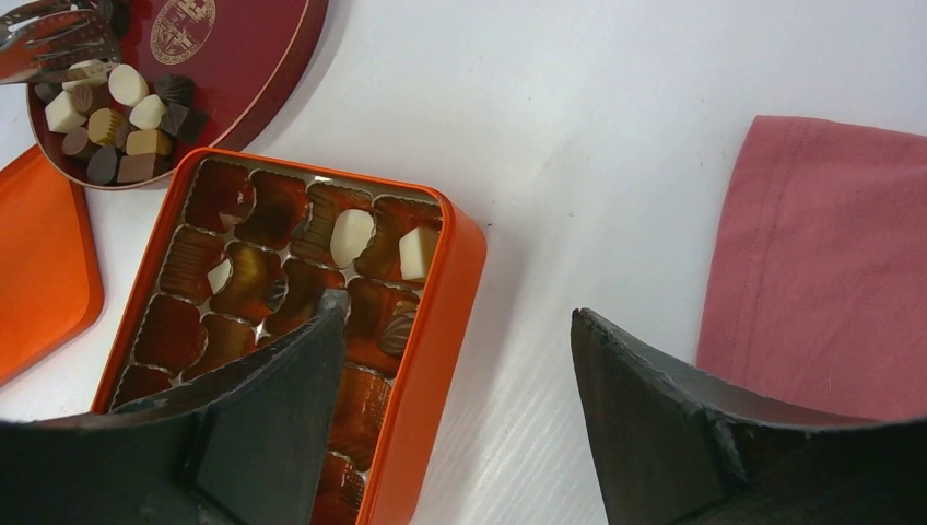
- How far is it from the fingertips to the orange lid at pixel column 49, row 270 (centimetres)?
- around 40.7 cm
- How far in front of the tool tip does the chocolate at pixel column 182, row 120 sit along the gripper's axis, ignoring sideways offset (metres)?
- around 0.216 m
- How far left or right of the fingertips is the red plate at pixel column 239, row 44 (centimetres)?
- left: 16.9 cm
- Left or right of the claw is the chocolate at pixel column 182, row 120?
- left
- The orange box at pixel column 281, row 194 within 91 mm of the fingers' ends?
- no
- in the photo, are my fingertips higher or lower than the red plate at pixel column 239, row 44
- lower
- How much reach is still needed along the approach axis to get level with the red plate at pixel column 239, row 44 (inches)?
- around 10.9 in
